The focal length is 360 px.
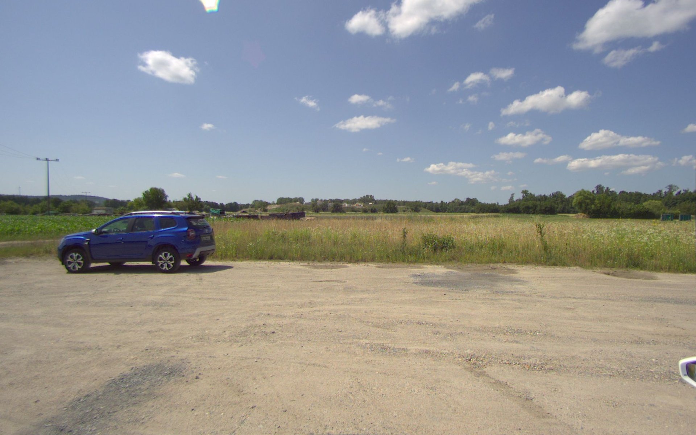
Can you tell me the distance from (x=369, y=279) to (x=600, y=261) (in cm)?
805

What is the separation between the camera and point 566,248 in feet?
40.2

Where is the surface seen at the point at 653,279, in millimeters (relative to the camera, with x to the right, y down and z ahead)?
(7652, 1437, 9036)

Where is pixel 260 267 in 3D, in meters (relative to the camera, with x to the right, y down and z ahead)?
(-2.59, 1.30, 10.30)

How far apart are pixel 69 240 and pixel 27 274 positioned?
4.31 feet

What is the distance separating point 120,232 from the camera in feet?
32.9

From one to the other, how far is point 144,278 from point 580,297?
9.42m

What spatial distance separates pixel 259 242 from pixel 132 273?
505cm

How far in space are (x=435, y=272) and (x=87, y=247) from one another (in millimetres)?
9738

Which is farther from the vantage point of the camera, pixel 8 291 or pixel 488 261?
pixel 488 261

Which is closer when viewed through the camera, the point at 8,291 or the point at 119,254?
the point at 8,291

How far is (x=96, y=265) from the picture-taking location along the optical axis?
10.8 m

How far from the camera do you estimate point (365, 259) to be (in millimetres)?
12405

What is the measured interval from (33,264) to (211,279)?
6.56 metres

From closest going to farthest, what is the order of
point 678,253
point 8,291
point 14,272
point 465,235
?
1. point 8,291
2. point 14,272
3. point 678,253
4. point 465,235

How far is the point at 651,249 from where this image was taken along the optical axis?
11928mm

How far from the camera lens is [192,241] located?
1008 cm

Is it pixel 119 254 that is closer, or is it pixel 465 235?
pixel 119 254

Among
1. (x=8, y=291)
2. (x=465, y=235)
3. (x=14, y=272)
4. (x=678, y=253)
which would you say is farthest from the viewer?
(x=465, y=235)

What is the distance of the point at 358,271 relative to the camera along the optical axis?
9591mm

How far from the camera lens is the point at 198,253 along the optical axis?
37.5 feet

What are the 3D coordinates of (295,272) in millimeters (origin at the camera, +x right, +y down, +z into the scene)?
(-1438, 1323, 9410)

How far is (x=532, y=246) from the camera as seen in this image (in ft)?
41.1
